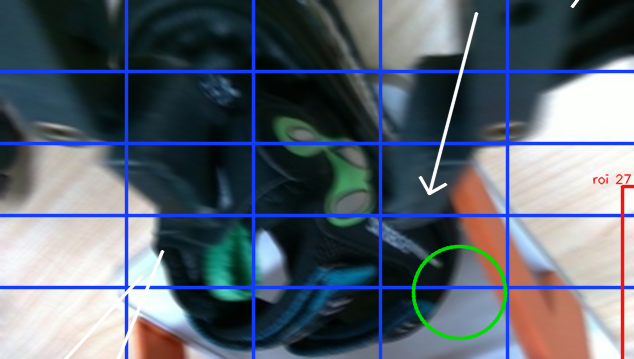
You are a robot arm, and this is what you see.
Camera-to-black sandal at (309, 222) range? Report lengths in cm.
10.2
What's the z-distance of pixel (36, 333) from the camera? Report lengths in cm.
33.4
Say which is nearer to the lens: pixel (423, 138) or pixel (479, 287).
pixel (423, 138)
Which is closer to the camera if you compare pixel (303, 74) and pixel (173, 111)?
pixel (173, 111)
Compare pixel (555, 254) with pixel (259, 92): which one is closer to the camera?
pixel (259, 92)
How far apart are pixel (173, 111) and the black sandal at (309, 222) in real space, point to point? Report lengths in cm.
4.4
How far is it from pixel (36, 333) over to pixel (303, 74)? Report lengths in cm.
37.0
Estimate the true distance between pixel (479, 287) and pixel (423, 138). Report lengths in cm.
16.8
